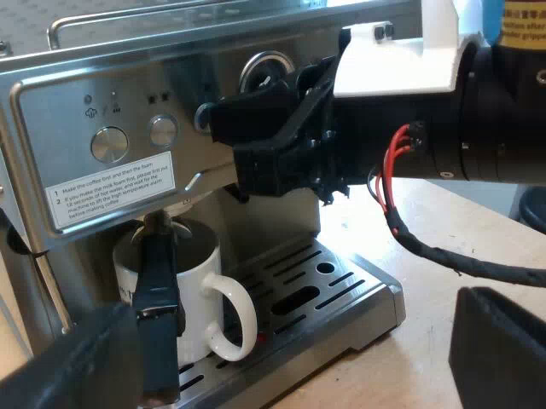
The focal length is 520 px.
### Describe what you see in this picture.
A black robot gripper with red and black wires reaches toward the front panel of a silver espresso machine, which has a white mug on its drip tray.

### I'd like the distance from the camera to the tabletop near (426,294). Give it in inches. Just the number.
23.1

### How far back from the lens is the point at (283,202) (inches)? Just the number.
20.9

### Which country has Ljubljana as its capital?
Ljubljana is the capital of Slovenia.

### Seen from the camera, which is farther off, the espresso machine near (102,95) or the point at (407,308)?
point at (407,308)

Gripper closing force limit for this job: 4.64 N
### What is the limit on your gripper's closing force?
The closing force limit is 4.64 N.

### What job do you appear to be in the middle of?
It looks like a coffee is being made with the espresso machine.

